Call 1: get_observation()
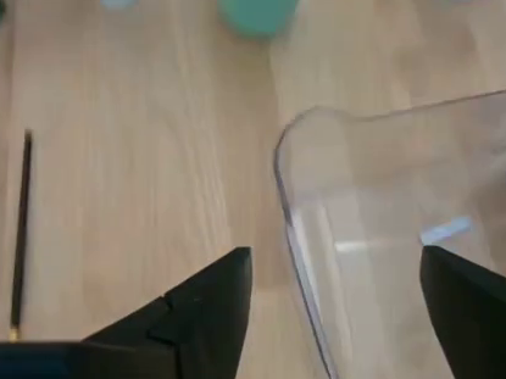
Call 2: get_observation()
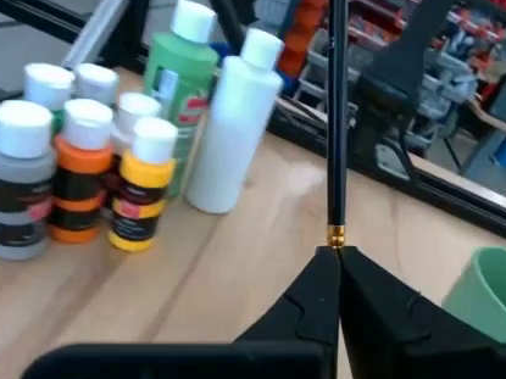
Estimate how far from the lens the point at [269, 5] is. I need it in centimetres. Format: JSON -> {"result_cm": 225.5}
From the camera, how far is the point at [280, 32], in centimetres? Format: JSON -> {"result_cm": 227.2}
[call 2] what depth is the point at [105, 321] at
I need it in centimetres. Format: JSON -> {"result_cm": 25.5}
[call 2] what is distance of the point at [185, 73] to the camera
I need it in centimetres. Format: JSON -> {"result_cm": 30.2}
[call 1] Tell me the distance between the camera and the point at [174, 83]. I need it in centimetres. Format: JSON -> {"result_cm": 31.1}
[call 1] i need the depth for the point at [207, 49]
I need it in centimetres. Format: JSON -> {"result_cm": 32.2}
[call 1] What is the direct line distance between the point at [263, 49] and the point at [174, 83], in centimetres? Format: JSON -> {"result_cm": 7.7}
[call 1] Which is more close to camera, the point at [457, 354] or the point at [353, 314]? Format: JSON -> {"result": "point at [457, 354]"}
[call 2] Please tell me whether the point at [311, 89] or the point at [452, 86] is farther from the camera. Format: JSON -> {"result": "point at [311, 89]"}
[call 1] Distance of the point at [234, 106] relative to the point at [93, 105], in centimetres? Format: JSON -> {"result_cm": 10.1}
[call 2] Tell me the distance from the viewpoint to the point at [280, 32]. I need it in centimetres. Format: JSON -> {"result_cm": 227.1}
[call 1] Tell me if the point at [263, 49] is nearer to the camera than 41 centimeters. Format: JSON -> {"result": true}
